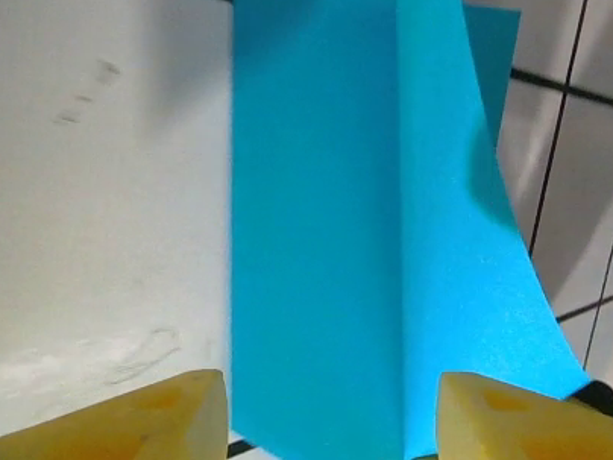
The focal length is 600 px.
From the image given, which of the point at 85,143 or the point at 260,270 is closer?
the point at 85,143

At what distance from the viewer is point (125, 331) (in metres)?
0.11

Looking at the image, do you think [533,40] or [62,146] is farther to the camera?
[533,40]

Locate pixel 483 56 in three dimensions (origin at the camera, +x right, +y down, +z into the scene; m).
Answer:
(0.052, -0.051, 0.171)

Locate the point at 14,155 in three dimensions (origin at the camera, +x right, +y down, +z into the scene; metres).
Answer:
(-0.044, -0.011, 0.091)

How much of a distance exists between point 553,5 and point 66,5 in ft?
0.54

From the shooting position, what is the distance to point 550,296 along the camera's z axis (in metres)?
0.26

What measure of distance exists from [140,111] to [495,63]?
0.383ft

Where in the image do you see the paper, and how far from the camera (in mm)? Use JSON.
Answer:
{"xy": [339, 270], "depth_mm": 152}

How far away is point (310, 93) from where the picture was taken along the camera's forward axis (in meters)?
0.13

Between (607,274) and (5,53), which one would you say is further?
(607,274)

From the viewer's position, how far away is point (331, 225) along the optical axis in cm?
14.6

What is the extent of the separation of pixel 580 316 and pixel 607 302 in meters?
0.04

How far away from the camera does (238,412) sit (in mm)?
142

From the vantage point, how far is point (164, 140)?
0.355 ft

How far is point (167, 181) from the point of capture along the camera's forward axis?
0.11 meters

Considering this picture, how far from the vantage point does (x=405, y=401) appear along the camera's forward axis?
0.18m

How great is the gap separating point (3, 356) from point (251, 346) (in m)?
0.05
